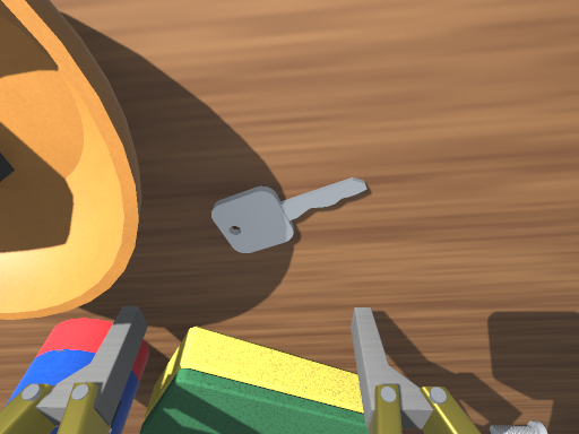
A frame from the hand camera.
Query: In terms of depth, which comes first from the camera: the key @ (273, 214) or the spot at pixel (227, 11)? Format: JSON
Result: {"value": "spot at pixel (227, 11)"}
Query: What depth does the camera see the bolt @ (519, 430) at (centimeters)? Roughly is fine. Format: JSON
Result: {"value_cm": 21}
Query: The spot at pixel (360, 251) or the spot at pixel (278, 19), farther from camera? Format: JSON
Result: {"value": "spot at pixel (360, 251)"}
